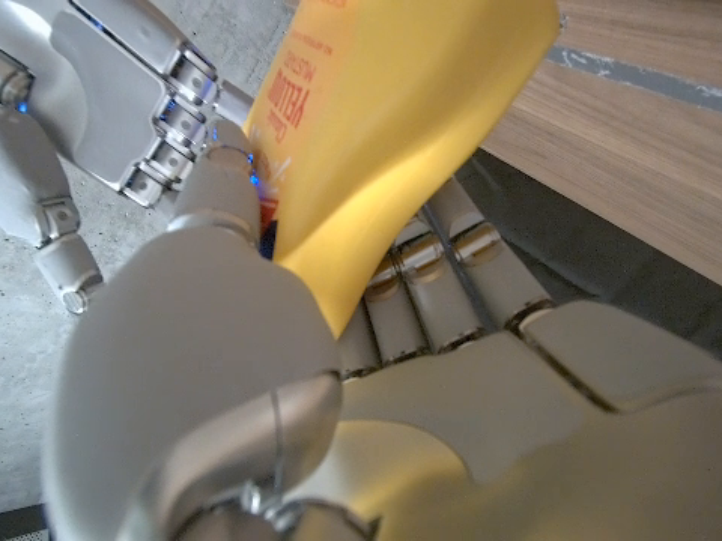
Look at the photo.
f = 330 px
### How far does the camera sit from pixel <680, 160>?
That's 23.9 centimeters.

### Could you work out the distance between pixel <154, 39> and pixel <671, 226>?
It's about 43.4 centimeters.

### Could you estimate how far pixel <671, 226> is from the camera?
Looks like 32.2 centimeters.

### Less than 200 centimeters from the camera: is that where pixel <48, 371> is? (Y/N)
Y.

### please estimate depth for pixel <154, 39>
Looks like 17.2 centimeters.

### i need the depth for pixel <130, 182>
Looks like 18.9 centimeters.

